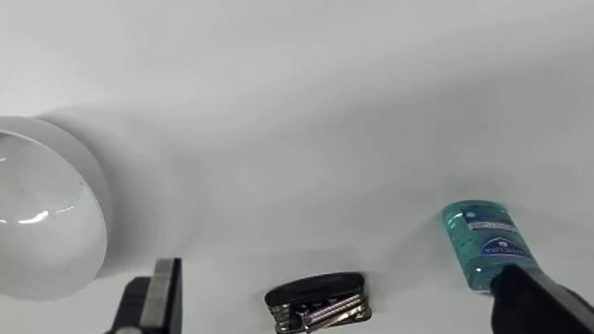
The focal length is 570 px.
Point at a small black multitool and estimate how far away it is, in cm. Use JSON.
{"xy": [320, 302], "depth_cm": 49.6}
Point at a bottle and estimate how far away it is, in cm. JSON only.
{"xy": [488, 239], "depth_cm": 40.6}
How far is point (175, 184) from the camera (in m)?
0.479
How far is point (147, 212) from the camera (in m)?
0.498
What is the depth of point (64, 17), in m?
0.415
